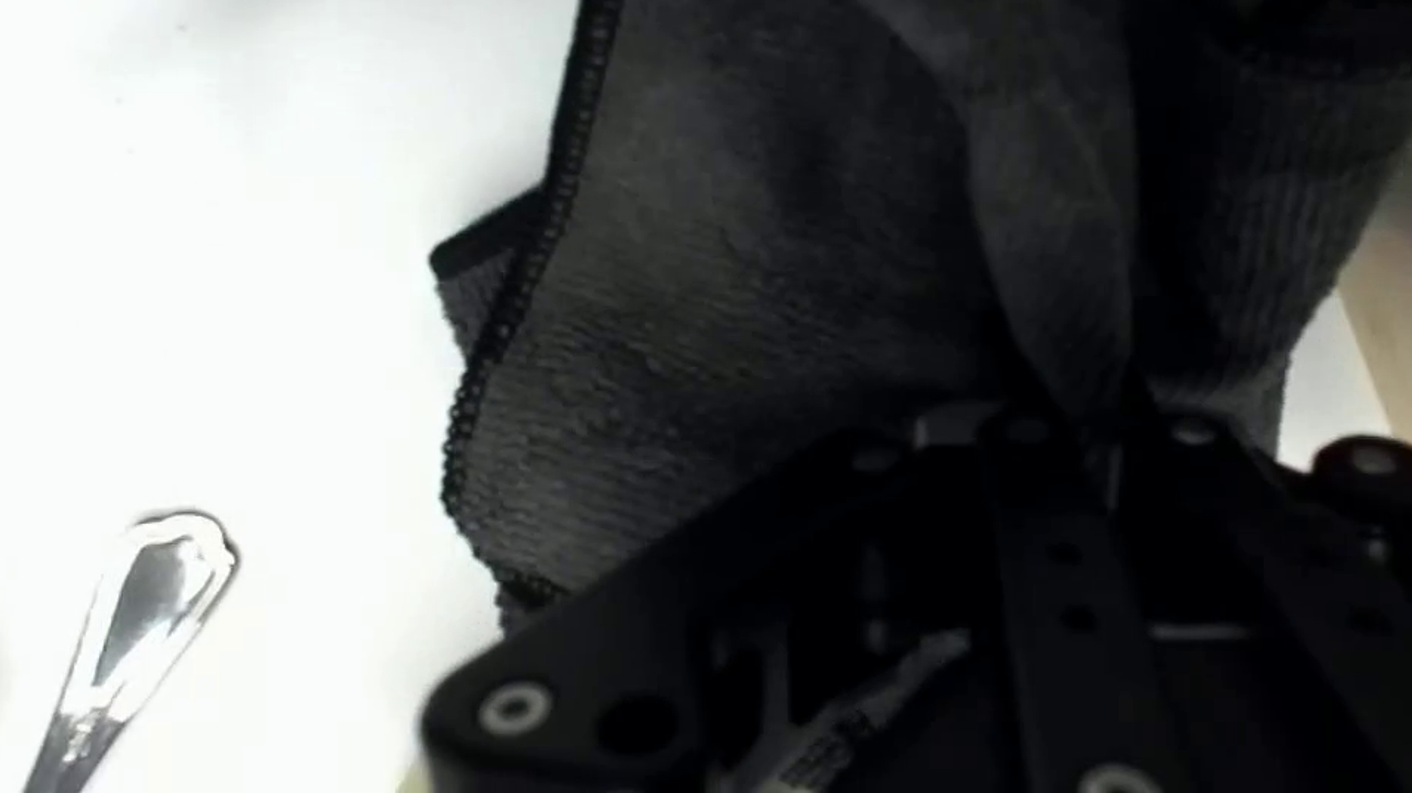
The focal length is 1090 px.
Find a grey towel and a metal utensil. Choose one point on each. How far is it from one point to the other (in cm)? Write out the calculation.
Grey towel: pixel (776, 216), depth ≈ 13.6 cm
Metal utensil: pixel (132, 645), depth ≈ 21.1 cm
Difference across the image ≈ 15.2 cm
Depth difference = 21.1 - 13.6 = 7.5 cm
Distance = √(difference across the image² + depth difference²) = √(15.2² + 7.5²) = 16.9 cm
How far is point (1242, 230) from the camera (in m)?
0.129
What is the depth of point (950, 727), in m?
0.085
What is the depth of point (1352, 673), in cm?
8.2
